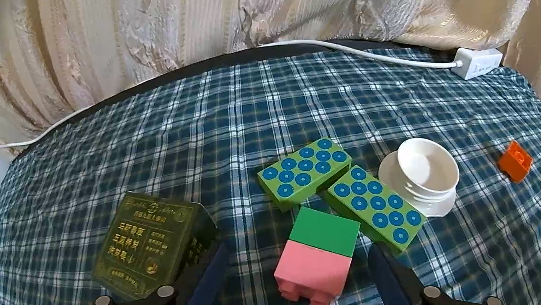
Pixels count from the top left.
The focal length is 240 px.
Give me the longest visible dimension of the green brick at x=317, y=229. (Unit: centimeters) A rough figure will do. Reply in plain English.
Measured along its longest side, the green brick at x=317, y=229 is about 3 cm.
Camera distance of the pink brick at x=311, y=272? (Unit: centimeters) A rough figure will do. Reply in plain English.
The camera's distance to the pink brick at x=311, y=272 comes out to 10 cm.
